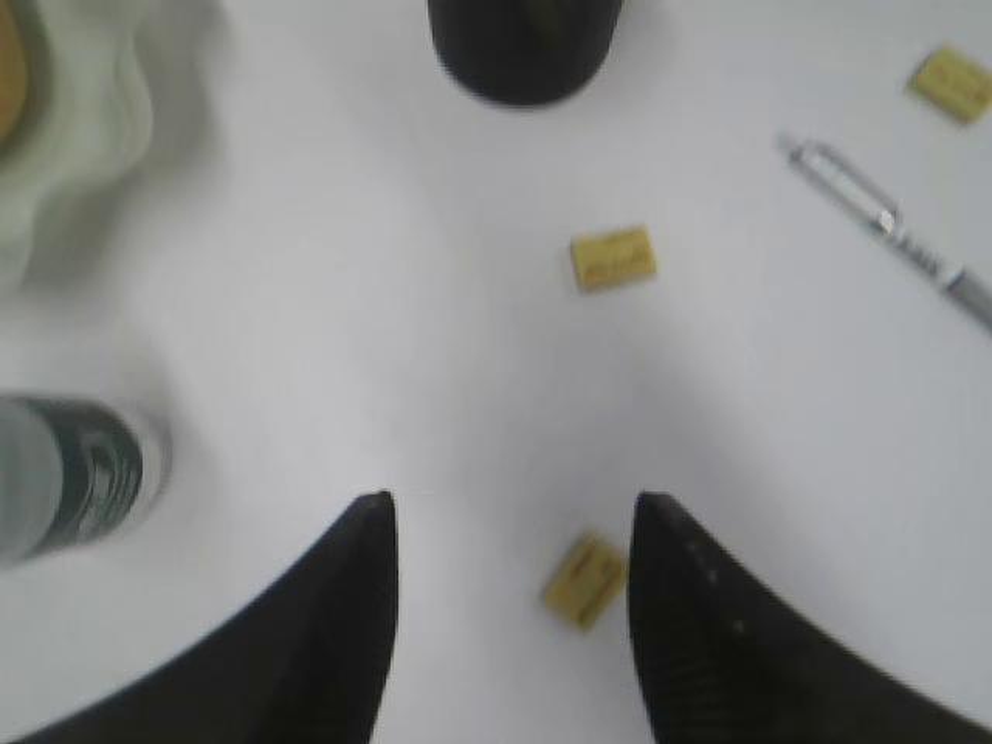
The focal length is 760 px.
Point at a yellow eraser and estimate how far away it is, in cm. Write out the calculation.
Location: (583, 580)
Edges: (561, 619), (614, 545)
Size in the image = √((614 - 561)² + (619 - 545)²) = 91 px
Real size ≈ 3.4 cm
Distance from the camera = focal length × real size / size in the image = 760 × 3.4 / 91 = 28.4 cm
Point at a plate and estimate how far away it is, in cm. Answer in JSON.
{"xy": [79, 141], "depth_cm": 30.6}
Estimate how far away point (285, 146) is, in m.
0.316
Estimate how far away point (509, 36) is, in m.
0.278
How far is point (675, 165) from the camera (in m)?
0.318
